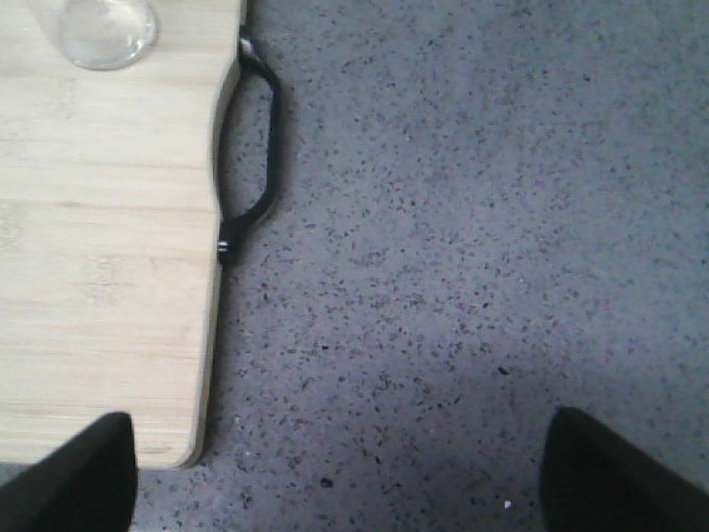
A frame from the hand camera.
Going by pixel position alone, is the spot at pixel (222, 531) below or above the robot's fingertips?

below

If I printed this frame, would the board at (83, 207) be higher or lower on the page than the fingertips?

higher

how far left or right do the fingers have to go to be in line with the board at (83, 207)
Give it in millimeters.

106 left

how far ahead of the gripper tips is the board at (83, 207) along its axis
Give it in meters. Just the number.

0.147

